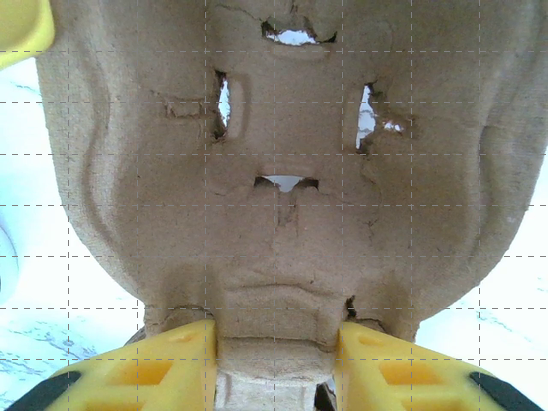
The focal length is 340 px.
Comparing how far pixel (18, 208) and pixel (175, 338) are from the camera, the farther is pixel (18, 208).
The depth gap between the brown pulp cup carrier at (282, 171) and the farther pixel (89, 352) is 5.6 centimetres.
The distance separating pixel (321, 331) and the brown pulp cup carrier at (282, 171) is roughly 5.4 centimetres.
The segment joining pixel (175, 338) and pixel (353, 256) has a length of 5.0 centimetres.
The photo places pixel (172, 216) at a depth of 9.3 centimetres.
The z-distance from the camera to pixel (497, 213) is 7.7 centimetres.
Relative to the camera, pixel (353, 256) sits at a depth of 9.3 centimetres.
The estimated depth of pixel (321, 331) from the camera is 8.5 centimetres.
